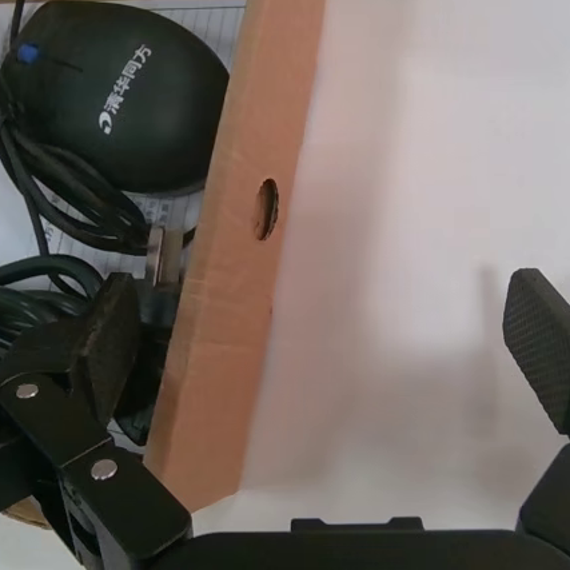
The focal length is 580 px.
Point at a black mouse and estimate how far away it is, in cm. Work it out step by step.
Pixel: (111, 76)
Endpoints: (82, 156), (164, 17)
Size in pixels = √((164 - 82)² + (156 - 17)²) = 161 px
True size ≈ 5.4 cm
Depth = focal length · true size / size in pixels = 580 · 5.4 / 161 = 19.5 cm
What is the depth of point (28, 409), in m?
0.094
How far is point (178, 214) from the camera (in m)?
0.208
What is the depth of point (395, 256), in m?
0.184
